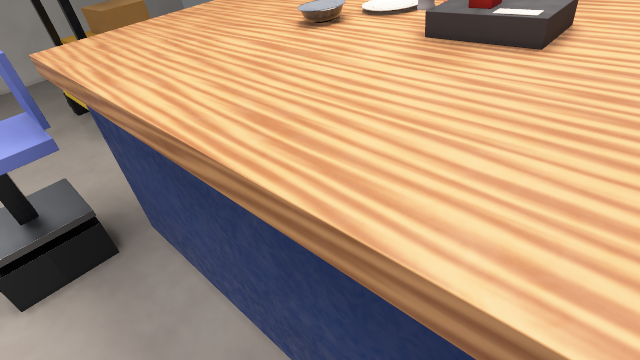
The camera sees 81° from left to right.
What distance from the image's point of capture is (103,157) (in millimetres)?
2438

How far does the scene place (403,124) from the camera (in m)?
0.527

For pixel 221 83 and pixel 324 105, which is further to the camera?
pixel 221 83

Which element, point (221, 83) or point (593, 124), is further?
point (221, 83)

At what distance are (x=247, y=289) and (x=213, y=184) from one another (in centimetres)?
56.2

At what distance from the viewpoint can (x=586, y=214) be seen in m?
0.345

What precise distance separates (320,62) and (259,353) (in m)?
0.917

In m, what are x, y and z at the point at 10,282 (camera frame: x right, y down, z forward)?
(-1.159, 0.384, 1.403)

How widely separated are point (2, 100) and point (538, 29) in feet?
15.543

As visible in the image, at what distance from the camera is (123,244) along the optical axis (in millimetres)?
1712

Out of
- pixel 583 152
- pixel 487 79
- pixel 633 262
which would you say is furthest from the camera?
pixel 487 79

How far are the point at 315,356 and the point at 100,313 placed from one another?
3.142 feet

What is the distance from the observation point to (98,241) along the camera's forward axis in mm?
1587

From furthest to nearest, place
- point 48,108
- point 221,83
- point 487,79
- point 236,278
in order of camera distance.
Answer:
point 48,108, point 236,278, point 221,83, point 487,79

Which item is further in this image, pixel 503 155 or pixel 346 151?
pixel 346 151

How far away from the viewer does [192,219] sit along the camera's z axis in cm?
109.0

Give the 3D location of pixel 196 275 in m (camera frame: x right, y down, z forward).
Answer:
(-0.493, 0.382, 1.497)

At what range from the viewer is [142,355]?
4.080ft

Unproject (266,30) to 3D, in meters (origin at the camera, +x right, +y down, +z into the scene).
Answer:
(-0.153, -0.427, 1.069)

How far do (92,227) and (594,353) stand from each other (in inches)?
67.78

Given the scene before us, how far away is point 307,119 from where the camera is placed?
1.904ft

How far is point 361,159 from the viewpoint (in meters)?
0.470

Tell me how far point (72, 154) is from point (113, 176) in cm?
57.1
